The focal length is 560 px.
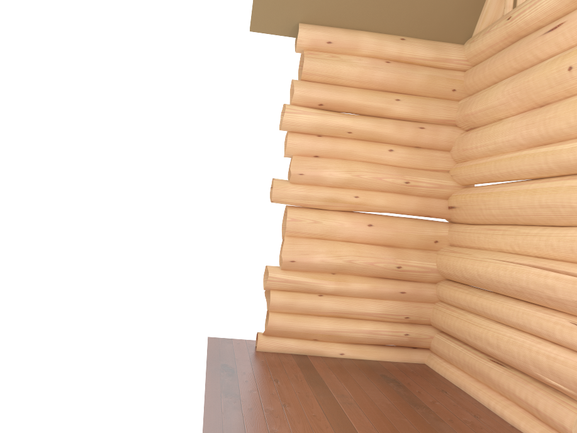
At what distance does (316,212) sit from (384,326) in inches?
71.0

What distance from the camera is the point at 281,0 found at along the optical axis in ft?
23.7

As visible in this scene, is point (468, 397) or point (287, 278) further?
point (287, 278)

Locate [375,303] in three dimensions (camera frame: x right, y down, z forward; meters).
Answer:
(1.19, 1.19, 7.59)

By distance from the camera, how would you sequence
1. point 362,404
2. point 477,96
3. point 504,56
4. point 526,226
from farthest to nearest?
point 477,96 → point 504,56 → point 526,226 → point 362,404

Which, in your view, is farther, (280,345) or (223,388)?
(280,345)

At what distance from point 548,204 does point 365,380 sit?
279 cm

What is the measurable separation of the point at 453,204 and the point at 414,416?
3.17 m

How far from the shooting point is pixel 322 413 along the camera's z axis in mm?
5187

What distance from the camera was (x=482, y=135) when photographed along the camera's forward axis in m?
6.78

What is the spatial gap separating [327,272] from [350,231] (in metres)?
0.62

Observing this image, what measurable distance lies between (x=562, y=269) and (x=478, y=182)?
226 cm

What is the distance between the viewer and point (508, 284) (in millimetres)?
5737

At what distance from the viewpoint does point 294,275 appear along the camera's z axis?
292 inches

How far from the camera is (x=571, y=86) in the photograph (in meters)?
5.26

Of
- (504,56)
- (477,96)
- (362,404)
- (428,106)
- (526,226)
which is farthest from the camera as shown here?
(428,106)

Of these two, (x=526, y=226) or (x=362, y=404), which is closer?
(x=362, y=404)

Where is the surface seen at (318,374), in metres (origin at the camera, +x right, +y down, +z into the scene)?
(0.35, 1.85, 6.52)

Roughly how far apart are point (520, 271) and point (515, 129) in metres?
1.56

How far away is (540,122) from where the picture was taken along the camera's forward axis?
5576 millimetres

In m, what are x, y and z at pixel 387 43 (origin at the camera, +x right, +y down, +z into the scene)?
(1.31, -2.30, 7.47)

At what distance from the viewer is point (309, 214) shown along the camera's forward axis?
749cm

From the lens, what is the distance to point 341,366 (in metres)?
7.01
